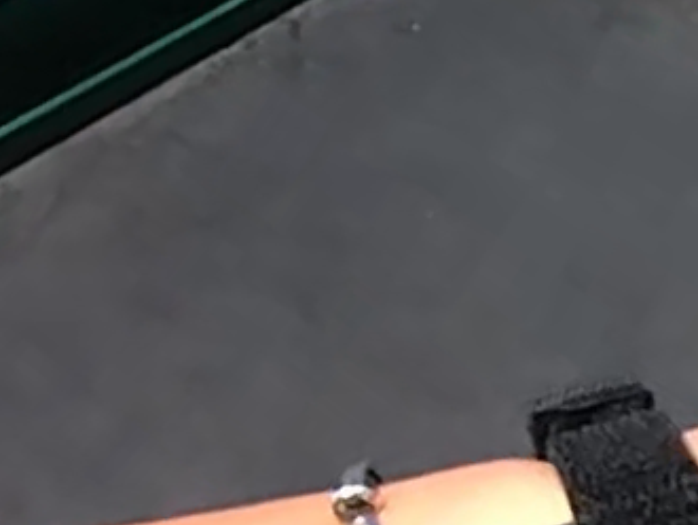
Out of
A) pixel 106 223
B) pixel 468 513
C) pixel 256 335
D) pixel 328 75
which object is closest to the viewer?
pixel 468 513

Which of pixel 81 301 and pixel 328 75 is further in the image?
pixel 328 75

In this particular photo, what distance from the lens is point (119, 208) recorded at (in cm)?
39.1

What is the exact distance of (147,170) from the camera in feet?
1.33

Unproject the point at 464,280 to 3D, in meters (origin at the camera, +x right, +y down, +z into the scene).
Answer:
(0.033, 0.005, 0.363)

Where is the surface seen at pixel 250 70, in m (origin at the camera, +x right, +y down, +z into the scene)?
(-0.035, -0.068, 0.444)

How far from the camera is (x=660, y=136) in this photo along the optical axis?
15.89 inches

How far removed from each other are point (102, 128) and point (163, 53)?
0.04 m

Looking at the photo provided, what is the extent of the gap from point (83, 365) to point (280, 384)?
5.3 centimetres

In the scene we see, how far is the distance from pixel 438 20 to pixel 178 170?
12.3 cm

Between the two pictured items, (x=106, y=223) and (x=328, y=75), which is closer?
(x=106, y=223)

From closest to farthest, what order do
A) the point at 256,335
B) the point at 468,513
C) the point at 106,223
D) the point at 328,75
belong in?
1. the point at 468,513
2. the point at 256,335
3. the point at 106,223
4. the point at 328,75

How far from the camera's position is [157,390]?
1.080 ft

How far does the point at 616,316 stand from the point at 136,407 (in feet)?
0.45

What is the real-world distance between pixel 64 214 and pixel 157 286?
5.3 centimetres

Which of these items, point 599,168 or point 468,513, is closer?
point 468,513

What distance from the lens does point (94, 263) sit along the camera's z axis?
36.9 cm

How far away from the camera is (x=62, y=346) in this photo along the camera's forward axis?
1.112 ft

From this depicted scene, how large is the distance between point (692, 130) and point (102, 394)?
207 millimetres

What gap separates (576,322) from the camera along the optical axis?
35.4cm

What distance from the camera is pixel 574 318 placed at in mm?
355

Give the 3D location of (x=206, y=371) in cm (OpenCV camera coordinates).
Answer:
(-3.8, 2.9, 33.5)

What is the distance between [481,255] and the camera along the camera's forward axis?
1.211 feet
